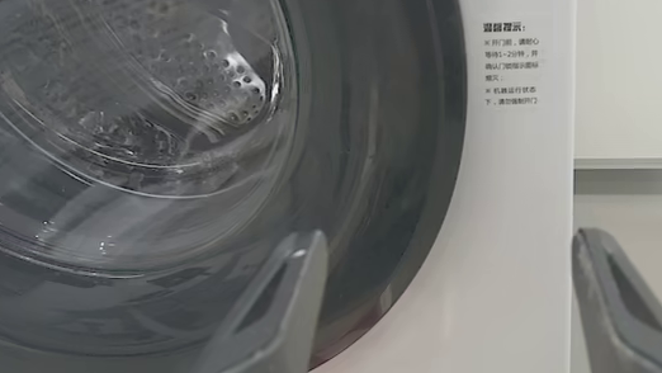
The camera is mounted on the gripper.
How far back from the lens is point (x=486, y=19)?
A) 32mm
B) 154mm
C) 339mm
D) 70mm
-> C
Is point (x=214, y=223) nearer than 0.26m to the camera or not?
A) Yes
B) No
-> B
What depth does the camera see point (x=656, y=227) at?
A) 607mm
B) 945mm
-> B
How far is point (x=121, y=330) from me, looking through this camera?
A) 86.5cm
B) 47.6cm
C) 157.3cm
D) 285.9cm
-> B
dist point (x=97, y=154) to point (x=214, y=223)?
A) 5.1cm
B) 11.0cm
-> B
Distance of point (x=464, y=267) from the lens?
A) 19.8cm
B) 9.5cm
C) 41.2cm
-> C
